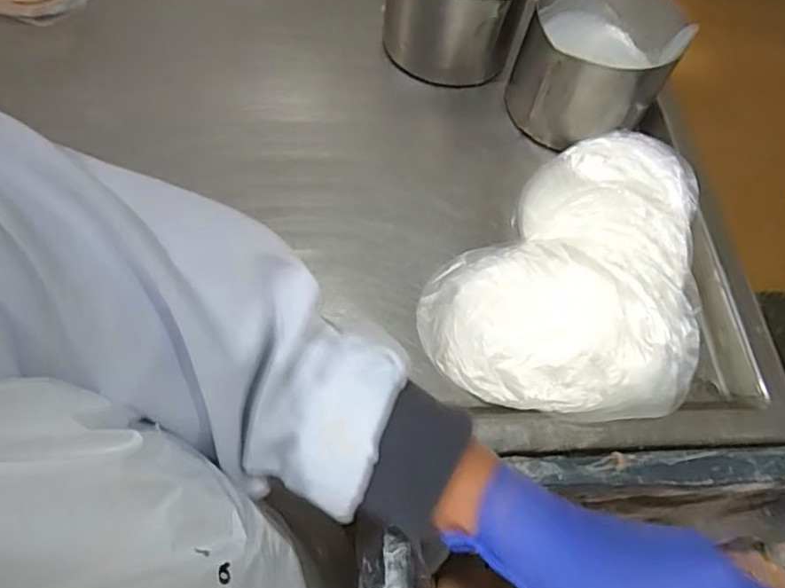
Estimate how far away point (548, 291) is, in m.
0.475
